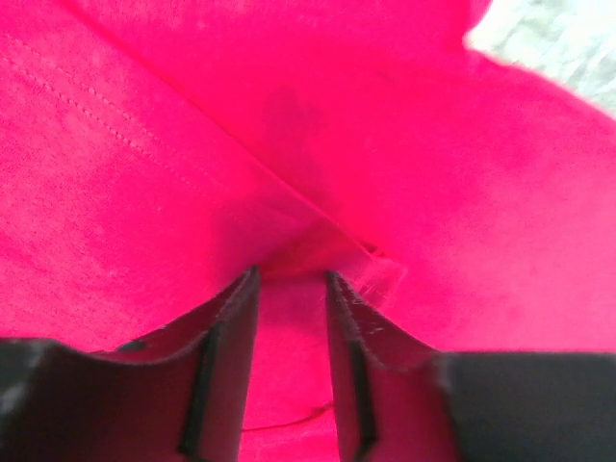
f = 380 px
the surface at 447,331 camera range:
21.1 cm
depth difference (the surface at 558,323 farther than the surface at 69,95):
12.8 cm
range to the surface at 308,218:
15.3 cm
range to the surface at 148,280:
13.9 cm
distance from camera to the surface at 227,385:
8.9 cm
